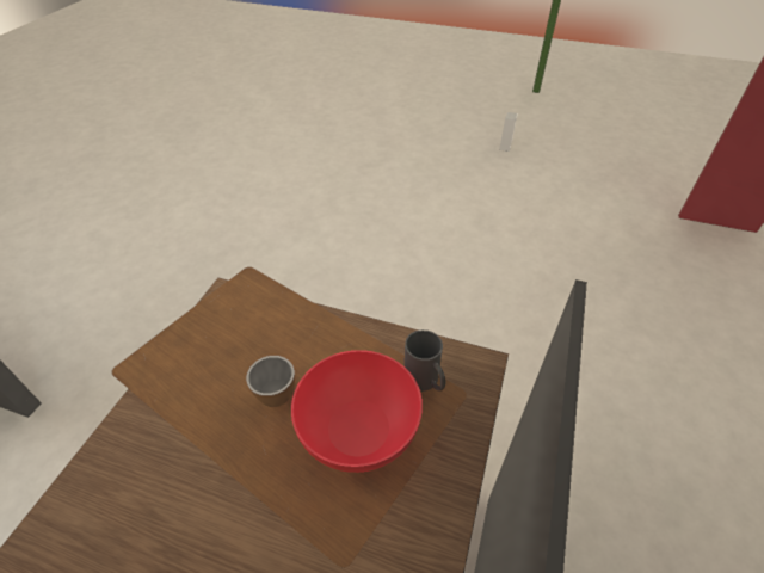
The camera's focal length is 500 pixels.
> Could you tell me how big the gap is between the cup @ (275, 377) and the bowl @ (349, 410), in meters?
0.032 metres.
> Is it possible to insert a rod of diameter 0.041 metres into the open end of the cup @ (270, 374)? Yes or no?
Yes.
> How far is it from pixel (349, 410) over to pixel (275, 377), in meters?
0.174 metres.
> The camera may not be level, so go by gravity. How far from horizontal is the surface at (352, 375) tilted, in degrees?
54 deg.
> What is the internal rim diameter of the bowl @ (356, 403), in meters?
0.226 metres.
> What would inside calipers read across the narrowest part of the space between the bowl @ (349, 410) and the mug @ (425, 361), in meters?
0.022 metres.
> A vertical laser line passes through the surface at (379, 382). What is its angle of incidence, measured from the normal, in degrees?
49 deg.
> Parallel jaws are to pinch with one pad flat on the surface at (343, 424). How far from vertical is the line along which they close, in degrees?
0 deg.
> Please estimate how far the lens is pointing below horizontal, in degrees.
46 deg.
